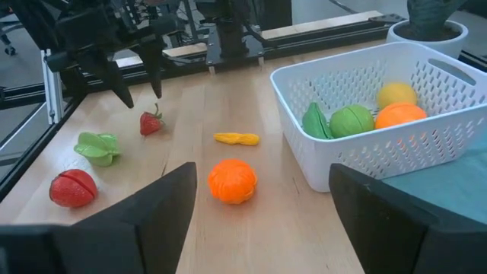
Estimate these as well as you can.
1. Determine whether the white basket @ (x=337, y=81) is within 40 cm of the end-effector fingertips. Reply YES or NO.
YES
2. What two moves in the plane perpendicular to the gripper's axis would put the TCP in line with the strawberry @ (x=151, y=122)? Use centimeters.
15.6 cm to the left, 6.2 cm down
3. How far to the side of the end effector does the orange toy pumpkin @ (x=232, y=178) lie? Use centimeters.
2.2 cm to the left
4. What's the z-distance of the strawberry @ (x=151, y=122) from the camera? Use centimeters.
39.0 cm
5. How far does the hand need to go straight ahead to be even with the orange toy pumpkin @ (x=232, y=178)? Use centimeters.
13.2 cm
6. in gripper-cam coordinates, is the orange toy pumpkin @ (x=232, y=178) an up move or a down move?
down
